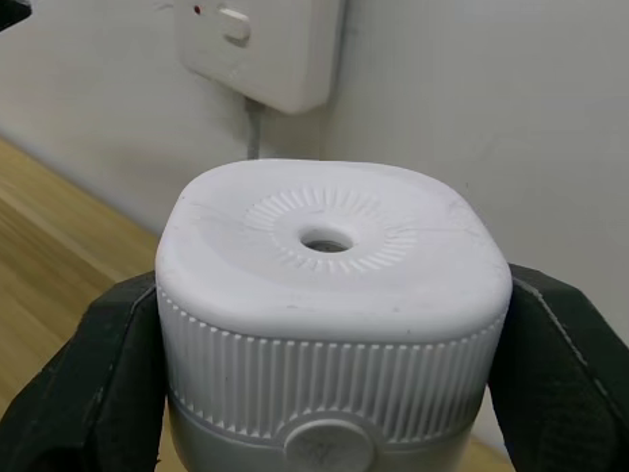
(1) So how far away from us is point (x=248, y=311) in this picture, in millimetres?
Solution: about 69 mm
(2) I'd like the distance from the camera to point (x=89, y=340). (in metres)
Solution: about 0.071 m
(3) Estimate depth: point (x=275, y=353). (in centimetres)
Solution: about 7.0 cm
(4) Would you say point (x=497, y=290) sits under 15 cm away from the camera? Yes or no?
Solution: yes
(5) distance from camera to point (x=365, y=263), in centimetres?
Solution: about 8.2 cm
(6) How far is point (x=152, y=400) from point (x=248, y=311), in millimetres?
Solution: about 26 mm
